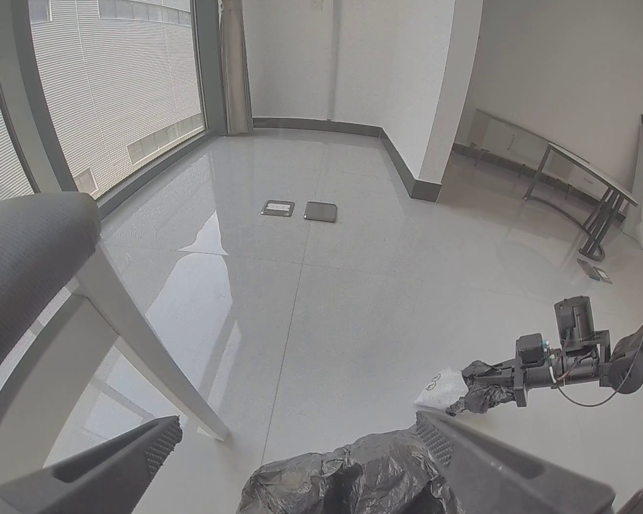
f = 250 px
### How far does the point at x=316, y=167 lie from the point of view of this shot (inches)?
That's 54.5 inches.

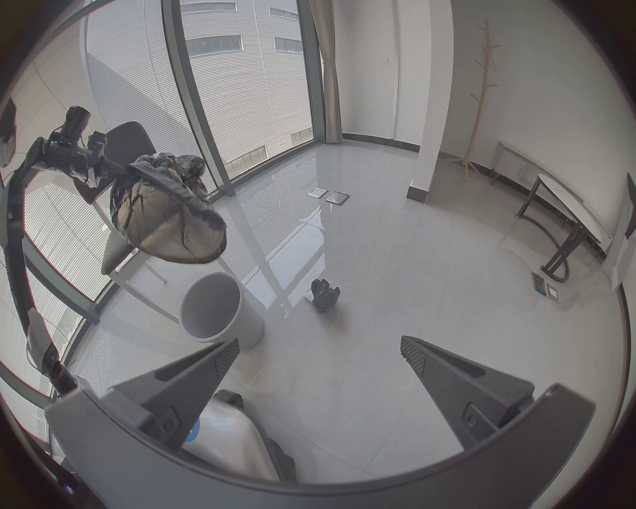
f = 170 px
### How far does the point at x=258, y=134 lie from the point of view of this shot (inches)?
That's 56.5 inches.

